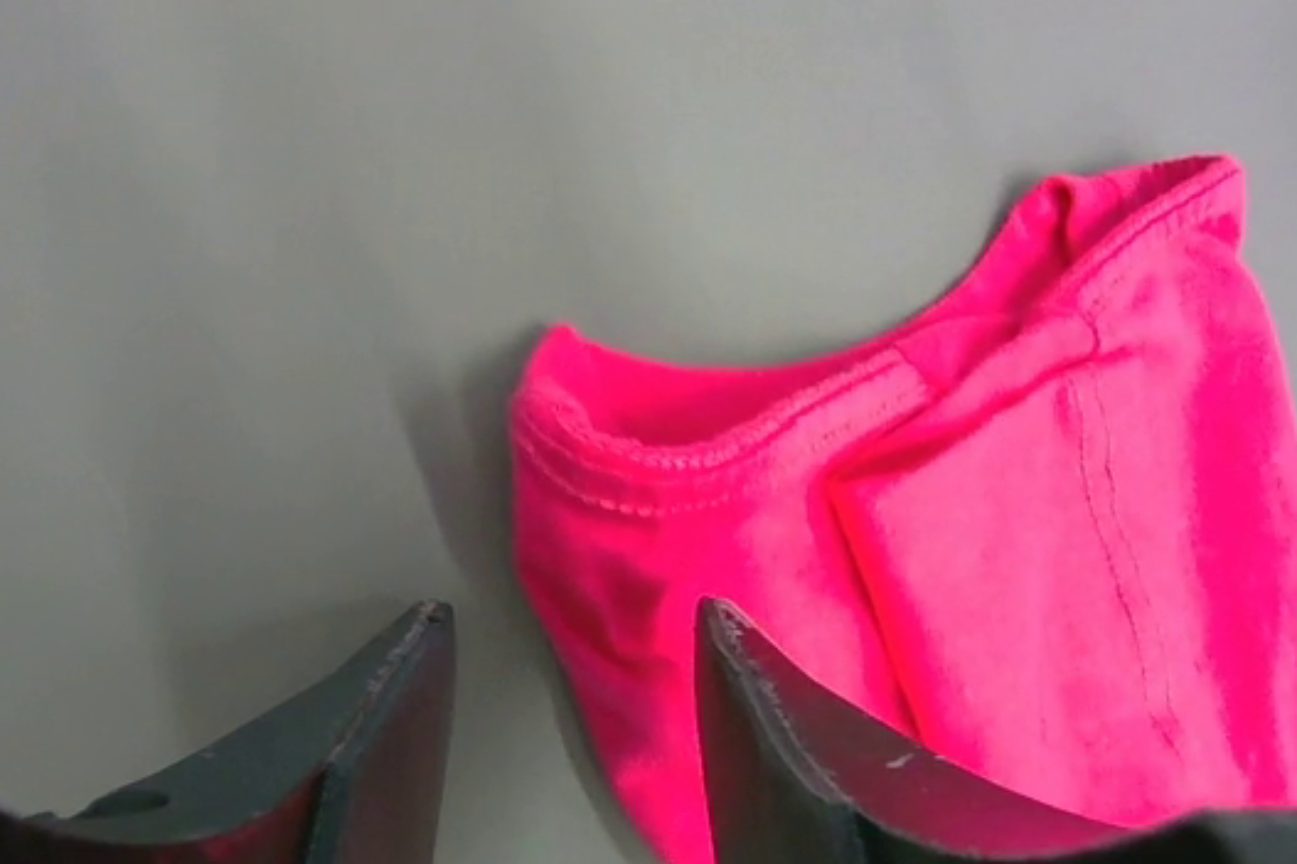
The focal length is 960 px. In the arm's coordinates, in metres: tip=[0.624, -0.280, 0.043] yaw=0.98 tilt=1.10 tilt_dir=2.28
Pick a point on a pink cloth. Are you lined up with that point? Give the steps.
Pink cloth: at (1025, 523)
Spot straight below the gripper: (552, 626)
Gap right in the picture ≈ 0.101 m
Gap up in the picture ≈ 0.021 m
Picture right, in the arm's axes = (cos(yaw), sin(yaw)) = (cos(0.98), sin(0.98)) = (0.557, 0.830)
Picture up, in the arm's axes = (-sin(yaw), cos(yaw)) = (-0.830, 0.557)
Move = gap right × picture right + gap up × picture up = 0.101 × (0.557, 0.830) + 0.021 × (-0.830, 0.557) = (0.039, 0.096) m
New position = tip + move = (0.624, -0.280) + (0.039, 0.096) = (0.663, -0.184) m
Distance to move = √(0.039² + 0.096²) = 0.104 m
Lined up (within 0.02 m)? 0.104 ≥ 0.02, so no
